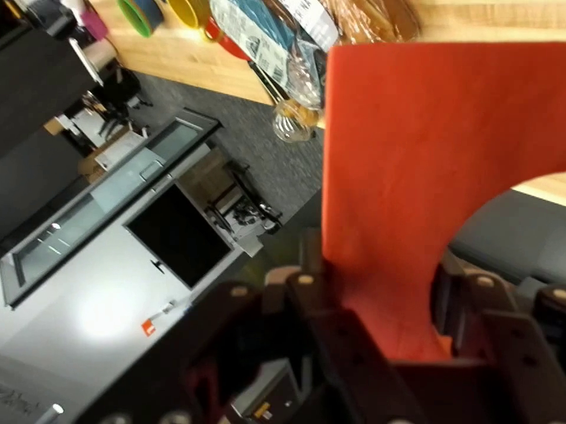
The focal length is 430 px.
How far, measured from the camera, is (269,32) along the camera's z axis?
62.7cm

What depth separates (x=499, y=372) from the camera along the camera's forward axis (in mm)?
85

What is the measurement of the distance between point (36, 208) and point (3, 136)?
245.2cm

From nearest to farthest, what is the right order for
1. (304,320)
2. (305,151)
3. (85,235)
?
1. (304,320)
2. (305,151)
3. (85,235)

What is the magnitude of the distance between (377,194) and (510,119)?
0.040 m

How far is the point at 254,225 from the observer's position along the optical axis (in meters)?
4.412

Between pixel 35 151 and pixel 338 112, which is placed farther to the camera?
pixel 35 151

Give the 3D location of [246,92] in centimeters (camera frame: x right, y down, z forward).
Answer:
(-9.3, -30.4, 110.5)

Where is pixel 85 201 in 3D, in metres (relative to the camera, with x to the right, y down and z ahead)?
(-1.858, -0.097, 4.127)

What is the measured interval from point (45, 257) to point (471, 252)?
11.170 feet

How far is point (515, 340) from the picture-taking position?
0.092 meters

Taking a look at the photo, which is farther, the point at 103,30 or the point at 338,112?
the point at 103,30

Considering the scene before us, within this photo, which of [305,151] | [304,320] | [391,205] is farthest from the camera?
[305,151]

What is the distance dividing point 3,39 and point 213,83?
1079mm

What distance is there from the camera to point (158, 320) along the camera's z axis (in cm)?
469.8

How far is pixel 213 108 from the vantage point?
367.8 centimetres

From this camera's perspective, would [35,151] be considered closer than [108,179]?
Yes

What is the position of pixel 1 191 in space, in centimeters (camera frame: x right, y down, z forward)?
(-243.8, -17.6, 381.1)

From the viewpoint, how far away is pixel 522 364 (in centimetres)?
8.4

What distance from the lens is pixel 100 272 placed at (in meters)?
4.249

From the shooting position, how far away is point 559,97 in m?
0.110

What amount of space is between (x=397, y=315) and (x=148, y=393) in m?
0.084

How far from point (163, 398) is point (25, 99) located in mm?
2087
